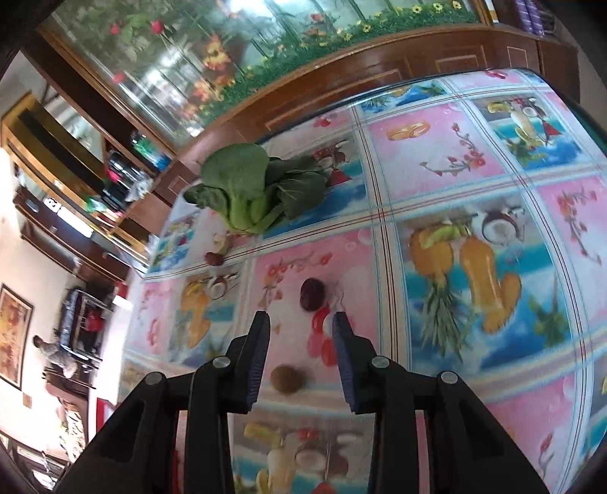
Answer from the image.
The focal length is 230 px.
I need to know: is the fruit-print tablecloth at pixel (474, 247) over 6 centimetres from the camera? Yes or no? Yes.
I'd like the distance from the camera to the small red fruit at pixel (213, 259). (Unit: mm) 273 millimetres.
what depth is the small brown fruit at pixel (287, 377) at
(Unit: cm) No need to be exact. 14 centimetres.
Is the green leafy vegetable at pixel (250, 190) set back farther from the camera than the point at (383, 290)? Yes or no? Yes.
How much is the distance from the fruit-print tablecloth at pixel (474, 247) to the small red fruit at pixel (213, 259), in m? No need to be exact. 0.27 metres.
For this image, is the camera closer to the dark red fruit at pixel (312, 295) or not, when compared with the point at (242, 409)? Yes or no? No.
